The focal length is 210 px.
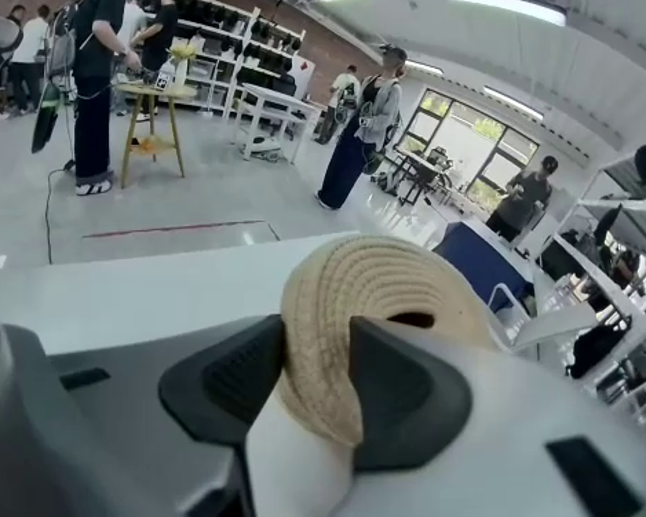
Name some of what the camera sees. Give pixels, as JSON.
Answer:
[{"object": "woven lid", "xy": [343, 283]}]

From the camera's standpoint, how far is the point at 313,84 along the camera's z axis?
12.083ft

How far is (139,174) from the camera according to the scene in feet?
4.04

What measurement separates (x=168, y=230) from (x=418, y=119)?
246.64 inches

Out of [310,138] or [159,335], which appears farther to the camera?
[310,138]

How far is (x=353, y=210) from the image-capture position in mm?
2266

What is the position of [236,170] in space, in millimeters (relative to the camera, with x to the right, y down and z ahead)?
(-890, -873, 1872)

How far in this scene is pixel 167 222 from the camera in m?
1.12

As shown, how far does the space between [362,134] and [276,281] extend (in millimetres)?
1645

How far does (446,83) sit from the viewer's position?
3.64m

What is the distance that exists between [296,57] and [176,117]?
255.3 centimetres

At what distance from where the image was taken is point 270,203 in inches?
67.87

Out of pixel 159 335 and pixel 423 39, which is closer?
pixel 159 335

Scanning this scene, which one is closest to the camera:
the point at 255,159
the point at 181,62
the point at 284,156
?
the point at 181,62

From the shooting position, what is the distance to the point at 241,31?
6.499ft

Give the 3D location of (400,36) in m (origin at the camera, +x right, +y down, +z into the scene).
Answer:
(1.674, -4.424, 2.614)

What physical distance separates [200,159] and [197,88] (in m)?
2.10

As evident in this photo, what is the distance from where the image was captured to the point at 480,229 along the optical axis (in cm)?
141.7
